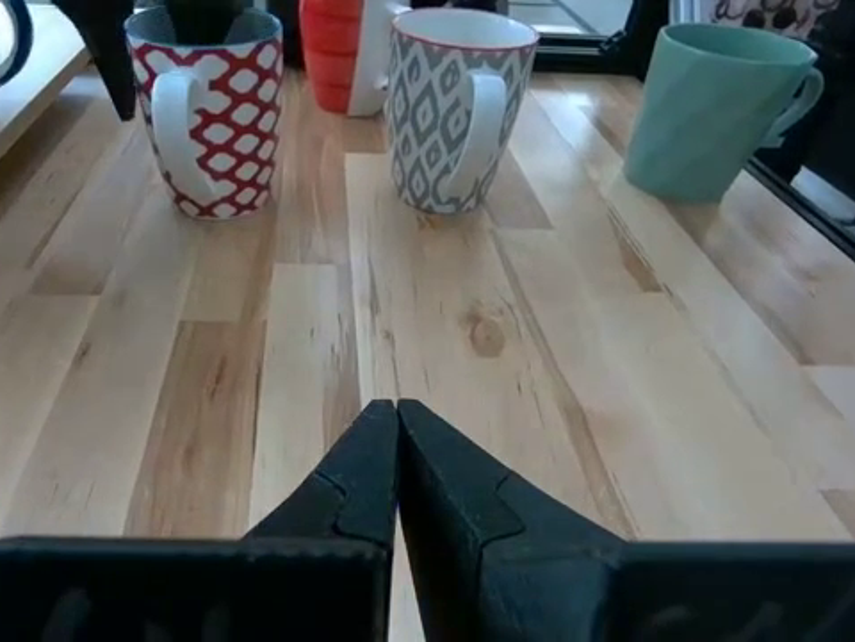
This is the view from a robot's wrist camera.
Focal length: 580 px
What's the actual width across the red-patterned mug seen at (207, 82)? ~73 mm
